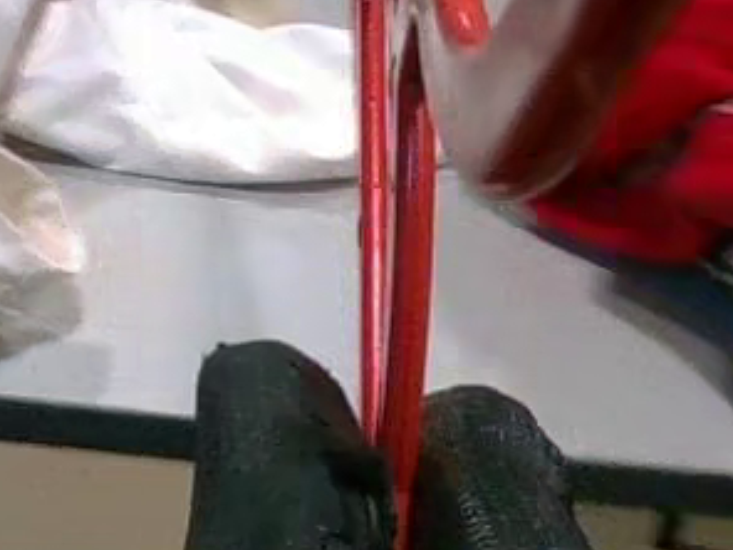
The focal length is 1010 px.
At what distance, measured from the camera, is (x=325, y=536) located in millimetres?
63

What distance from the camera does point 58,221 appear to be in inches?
10.91

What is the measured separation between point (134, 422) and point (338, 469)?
20.3 cm

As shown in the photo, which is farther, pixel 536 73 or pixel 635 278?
pixel 635 278

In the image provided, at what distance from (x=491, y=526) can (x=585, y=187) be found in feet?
1.00

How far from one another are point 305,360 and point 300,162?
12.09 inches

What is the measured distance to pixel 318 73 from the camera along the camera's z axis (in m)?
0.44

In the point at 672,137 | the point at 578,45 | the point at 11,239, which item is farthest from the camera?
the point at 672,137

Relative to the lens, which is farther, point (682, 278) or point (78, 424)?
point (682, 278)

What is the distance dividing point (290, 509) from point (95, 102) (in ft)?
1.13

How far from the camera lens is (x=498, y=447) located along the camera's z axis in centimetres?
7.6

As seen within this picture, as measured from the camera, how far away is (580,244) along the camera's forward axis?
1.220 ft

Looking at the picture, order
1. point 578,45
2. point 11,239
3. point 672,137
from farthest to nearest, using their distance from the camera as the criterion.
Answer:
point 672,137 → point 11,239 → point 578,45

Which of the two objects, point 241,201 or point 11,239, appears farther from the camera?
point 241,201

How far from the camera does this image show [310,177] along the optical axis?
0.39 meters

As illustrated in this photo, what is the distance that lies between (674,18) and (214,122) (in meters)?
0.35

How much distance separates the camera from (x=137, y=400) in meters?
0.27

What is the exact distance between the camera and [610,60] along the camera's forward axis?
5.4 centimetres

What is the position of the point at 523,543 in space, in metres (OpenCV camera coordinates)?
(0.010, 0.018, 0.066)

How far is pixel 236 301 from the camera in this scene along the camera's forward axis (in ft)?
1.03

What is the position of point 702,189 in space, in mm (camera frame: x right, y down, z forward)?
(94, -24, 289)

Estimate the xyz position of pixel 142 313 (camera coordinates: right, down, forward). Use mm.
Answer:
(-69, 12, 302)

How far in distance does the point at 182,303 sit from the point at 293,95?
5.43 inches
